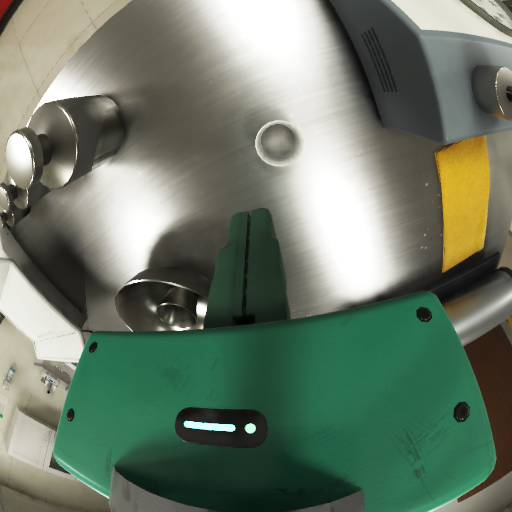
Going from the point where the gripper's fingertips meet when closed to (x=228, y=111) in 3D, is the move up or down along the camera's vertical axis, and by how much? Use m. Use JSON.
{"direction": "up", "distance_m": 0.117}

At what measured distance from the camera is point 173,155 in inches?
8.53

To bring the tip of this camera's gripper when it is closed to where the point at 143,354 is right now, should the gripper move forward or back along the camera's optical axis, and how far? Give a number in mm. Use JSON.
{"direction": "back", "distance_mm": 94}

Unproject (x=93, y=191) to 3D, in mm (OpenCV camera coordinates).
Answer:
(-228, -90, 239)

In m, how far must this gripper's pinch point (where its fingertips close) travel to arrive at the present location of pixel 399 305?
0.114

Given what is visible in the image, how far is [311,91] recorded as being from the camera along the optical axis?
0.562ft

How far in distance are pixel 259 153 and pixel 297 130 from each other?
0.042 metres

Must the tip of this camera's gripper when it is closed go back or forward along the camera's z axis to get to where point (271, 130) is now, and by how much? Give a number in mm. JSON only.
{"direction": "forward", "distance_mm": 55}

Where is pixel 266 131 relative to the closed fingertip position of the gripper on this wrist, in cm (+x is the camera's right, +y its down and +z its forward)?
(1.2, -9.7, 5.6)

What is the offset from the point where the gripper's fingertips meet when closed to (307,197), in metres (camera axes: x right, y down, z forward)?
(0.061, -0.039, 0.103)

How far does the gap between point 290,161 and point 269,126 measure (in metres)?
0.045

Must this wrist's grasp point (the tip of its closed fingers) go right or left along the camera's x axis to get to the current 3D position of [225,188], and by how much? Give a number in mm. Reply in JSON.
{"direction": "left", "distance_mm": 34}

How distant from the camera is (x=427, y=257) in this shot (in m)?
0.293

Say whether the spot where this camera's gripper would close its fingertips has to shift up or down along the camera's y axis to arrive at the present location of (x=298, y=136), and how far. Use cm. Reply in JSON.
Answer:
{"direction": "up", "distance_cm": 8.5}

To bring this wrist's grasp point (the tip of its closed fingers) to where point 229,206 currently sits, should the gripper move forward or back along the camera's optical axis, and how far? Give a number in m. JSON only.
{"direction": "forward", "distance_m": 0.113}

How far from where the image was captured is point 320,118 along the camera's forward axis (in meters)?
0.189

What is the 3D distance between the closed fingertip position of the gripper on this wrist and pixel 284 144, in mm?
112

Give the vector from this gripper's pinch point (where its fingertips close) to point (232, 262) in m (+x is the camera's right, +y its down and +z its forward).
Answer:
(-0.009, 0.032, -0.054)

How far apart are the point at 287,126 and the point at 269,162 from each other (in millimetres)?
45

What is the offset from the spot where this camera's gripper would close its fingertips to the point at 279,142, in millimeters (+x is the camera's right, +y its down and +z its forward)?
(25, -88, 63)
